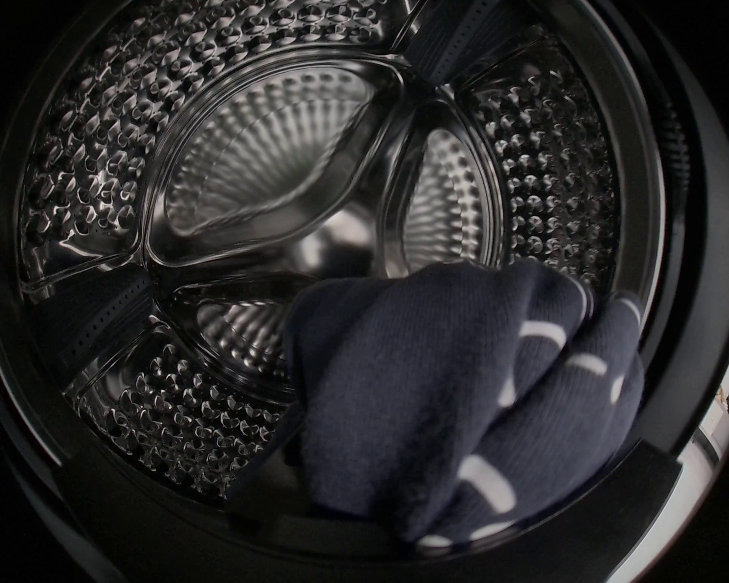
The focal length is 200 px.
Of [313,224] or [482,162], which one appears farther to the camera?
[482,162]

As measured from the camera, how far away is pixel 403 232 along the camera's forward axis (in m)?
0.213

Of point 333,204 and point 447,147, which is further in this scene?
point 447,147

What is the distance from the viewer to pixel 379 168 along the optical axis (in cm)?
18.6

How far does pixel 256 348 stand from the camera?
0.255 m

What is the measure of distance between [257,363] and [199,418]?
113mm

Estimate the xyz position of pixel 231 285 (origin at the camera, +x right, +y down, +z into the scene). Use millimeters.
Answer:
(-154, -6, 204)

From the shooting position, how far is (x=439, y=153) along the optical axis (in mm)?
227

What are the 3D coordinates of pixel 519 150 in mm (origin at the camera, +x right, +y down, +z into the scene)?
(197, -177, 175)

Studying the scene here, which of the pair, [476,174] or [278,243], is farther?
[476,174]

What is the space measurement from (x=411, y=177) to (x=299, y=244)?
144 mm

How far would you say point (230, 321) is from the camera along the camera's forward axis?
0.235 m

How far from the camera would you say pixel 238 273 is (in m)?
0.198

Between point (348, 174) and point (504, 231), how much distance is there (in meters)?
0.247

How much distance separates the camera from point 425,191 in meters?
0.223

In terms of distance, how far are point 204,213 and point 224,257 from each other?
0.058m

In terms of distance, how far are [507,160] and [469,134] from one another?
66 mm

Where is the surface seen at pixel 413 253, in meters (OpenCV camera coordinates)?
(0.059, -0.044, 0.228)

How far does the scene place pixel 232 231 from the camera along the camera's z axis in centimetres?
18.5

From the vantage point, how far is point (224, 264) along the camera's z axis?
19.4 centimetres

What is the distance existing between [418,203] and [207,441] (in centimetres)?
37.9
